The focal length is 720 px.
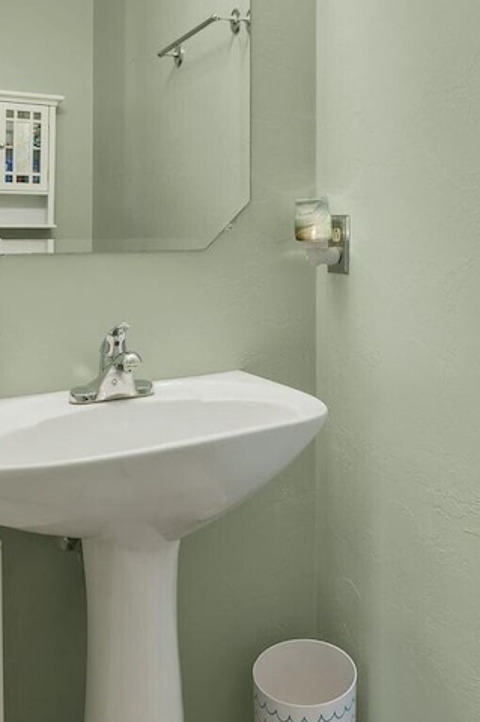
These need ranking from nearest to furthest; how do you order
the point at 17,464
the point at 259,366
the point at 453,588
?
the point at 17,464 < the point at 453,588 < the point at 259,366

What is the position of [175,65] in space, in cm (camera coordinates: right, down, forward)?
(-13, -59, 137)

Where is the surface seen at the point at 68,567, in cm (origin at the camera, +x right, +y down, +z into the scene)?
(-31, 36, 144)

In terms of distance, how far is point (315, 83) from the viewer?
1.50m

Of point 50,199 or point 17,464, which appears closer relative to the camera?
point 17,464

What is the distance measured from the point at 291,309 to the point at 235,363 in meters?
0.17

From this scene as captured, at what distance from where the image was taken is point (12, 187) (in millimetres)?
1259

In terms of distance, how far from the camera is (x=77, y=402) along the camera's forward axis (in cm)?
128

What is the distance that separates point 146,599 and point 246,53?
40.8 inches

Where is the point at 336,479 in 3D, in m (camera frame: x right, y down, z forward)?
(0.21, 0.24, 1.60)

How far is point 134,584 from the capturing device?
1224 mm

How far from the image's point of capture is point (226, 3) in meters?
1.39

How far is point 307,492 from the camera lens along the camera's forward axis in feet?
5.47

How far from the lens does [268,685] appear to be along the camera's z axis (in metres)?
1.63

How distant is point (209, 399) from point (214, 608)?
19.8 inches

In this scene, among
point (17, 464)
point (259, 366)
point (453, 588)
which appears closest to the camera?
point (17, 464)

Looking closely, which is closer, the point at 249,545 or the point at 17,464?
the point at 17,464

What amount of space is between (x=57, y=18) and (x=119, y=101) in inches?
7.2

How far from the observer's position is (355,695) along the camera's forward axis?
1.55 meters

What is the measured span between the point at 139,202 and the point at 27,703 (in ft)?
3.02

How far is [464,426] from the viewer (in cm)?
120

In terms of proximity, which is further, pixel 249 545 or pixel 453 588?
pixel 249 545

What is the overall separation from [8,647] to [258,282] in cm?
80
